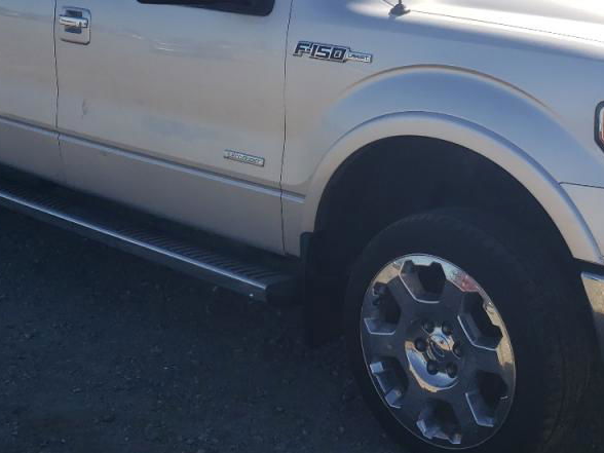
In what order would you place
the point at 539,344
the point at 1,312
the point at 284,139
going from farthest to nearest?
the point at 1,312, the point at 284,139, the point at 539,344

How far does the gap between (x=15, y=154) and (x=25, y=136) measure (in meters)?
0.19

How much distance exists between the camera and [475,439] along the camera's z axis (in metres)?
3.43

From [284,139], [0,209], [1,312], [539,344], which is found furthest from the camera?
[0,209]

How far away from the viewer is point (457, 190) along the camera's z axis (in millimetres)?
3748

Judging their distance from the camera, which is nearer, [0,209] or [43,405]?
[43,405]

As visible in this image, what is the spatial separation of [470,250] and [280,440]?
1.13 meters

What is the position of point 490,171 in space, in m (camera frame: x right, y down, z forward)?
(0.61, -0.18, 3.37)

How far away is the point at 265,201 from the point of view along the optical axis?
4.00 metres

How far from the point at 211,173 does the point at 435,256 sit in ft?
3.76

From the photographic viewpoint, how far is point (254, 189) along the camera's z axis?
403cm

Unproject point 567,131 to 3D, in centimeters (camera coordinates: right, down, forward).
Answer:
(77, -27, 303)

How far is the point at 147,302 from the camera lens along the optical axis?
17.1 ft

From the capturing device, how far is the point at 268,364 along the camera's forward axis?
4536 millimetres

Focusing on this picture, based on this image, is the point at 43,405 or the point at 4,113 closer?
the point at 43,405

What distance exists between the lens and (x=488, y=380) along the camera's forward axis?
11.2 ft

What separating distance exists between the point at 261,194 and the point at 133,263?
1.90 metres

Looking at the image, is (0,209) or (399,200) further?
(0,209)

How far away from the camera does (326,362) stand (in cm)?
457

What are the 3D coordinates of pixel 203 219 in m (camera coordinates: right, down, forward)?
(-0.40, -0.03, 4.31)

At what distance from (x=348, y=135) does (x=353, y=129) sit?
0.09 ft

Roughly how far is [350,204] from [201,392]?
1.03m

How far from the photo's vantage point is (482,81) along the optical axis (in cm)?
324
